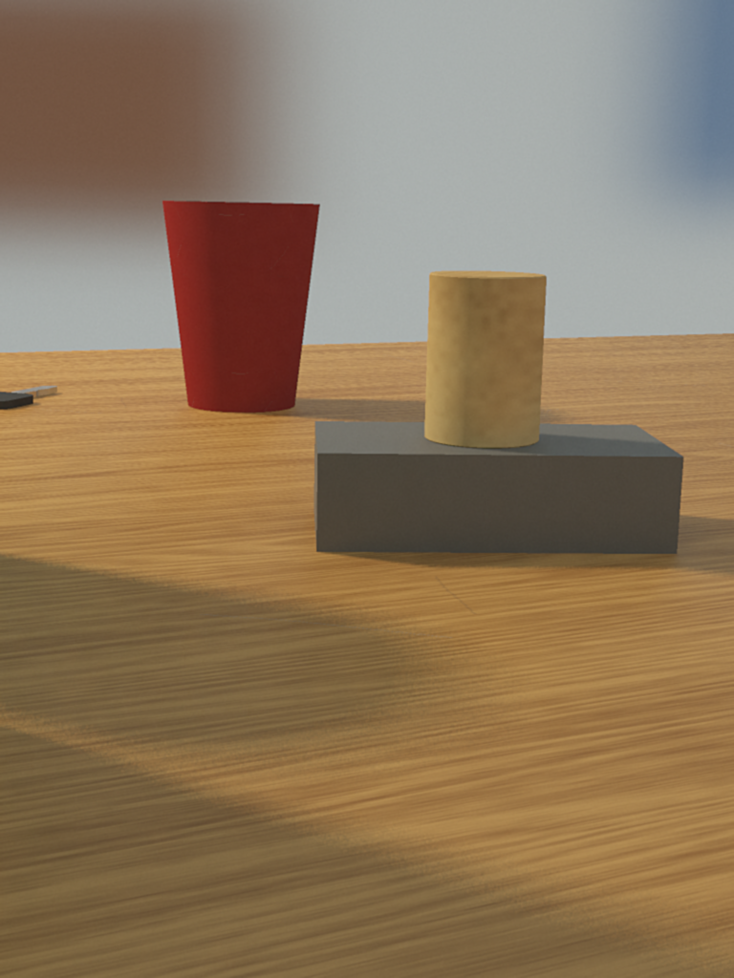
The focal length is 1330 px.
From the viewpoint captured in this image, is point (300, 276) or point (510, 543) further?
point (300, 276)

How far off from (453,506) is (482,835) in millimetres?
155

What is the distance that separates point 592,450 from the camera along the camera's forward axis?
342 millimetres

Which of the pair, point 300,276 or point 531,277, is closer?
point 531,277

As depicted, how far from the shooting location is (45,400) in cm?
57.3

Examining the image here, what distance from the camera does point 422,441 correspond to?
1.145 feet

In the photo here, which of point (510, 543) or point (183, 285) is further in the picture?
point (183, 285)

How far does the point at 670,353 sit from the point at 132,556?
1.788ft

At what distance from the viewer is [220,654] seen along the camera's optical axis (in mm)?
259

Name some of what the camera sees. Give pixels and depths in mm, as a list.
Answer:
- cup (241, 299): 535 mm
- cylinder (485, 358): 335 mm

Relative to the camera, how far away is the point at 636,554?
340 millimetres

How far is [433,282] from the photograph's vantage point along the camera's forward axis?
34.1cm

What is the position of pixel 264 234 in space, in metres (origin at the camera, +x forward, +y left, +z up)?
(0.529, 0.041, 0.101)

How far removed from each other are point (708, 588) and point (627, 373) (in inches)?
16.08

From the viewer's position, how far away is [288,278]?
541mm

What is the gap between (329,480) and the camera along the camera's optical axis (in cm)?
33.2

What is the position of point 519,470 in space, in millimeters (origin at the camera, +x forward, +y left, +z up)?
(334, -38, 5)

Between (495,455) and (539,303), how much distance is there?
0.041 meters
